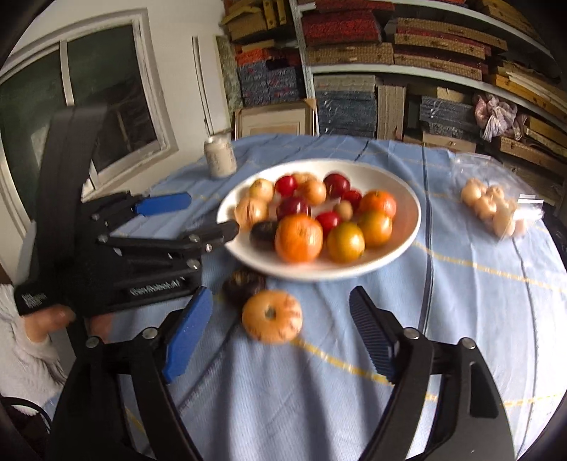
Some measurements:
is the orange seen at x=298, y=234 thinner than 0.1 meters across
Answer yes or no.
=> Yes.
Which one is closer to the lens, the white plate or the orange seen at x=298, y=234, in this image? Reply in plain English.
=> The orange is nearer.
